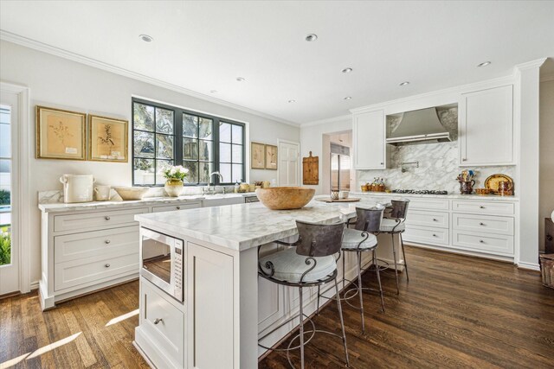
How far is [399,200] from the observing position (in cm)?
246

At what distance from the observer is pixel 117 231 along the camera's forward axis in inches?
101

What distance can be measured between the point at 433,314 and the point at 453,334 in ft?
0.86

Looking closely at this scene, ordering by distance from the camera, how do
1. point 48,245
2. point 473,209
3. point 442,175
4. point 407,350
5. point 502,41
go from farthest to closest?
point 442,175, point 473,209, point 502,41, point 48,245, point 407,350

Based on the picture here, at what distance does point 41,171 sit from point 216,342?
9.10 ft

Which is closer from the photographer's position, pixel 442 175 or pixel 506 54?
pixel 506 54

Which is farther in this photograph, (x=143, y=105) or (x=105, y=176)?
(x=143, y=105)

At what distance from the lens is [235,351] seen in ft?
3.39

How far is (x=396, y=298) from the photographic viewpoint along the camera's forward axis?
89.9 inches

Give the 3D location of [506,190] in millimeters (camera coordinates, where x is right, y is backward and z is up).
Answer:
(3414, -3545, -90)

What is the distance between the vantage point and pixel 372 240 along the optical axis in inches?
77.5

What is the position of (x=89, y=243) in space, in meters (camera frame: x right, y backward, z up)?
(-1.87, -2.39, -0.59)

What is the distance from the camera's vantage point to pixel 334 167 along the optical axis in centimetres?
717

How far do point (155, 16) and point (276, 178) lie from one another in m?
3.97

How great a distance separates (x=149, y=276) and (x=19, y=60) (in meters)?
2.74

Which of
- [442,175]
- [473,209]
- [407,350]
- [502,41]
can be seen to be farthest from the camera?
[442,175]

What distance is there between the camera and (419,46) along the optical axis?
2619mm

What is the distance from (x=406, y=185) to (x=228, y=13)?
4187 millimetres

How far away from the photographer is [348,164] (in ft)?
27.0

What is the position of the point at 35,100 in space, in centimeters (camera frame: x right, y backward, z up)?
(-253, -250, 88)

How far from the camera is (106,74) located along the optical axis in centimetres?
303

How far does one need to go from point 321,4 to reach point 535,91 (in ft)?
10.2

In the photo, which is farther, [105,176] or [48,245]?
[105,176]
